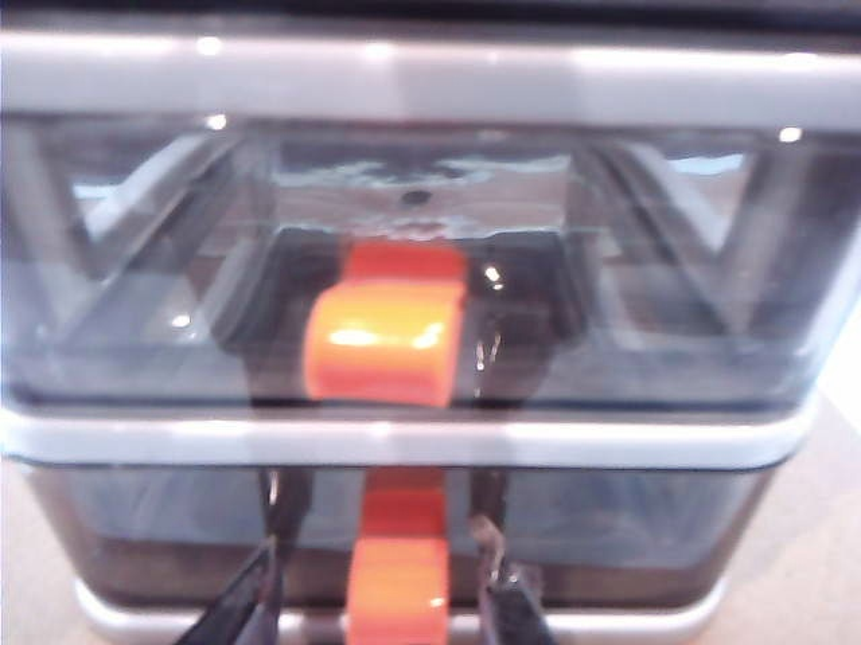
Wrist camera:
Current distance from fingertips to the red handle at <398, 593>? 4 mm
